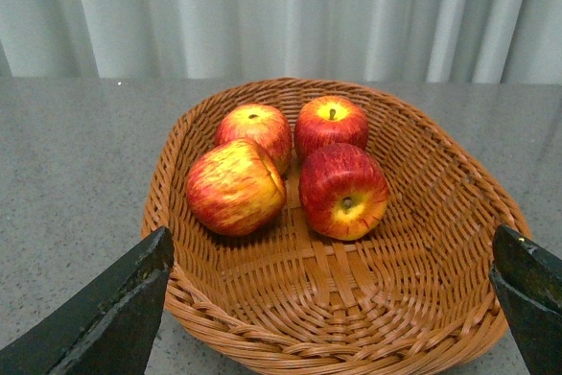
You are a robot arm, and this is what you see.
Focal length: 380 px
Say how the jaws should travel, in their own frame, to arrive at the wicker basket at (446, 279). Go 94 millimetres to the right, 133 millimetres down and 100 millimetres forward.
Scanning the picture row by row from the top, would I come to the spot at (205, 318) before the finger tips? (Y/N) N.
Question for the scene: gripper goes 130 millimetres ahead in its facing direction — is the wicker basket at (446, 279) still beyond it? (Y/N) N
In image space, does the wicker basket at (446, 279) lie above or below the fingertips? The wicker basket at (446, 279) appears below the fingertips in the picture.
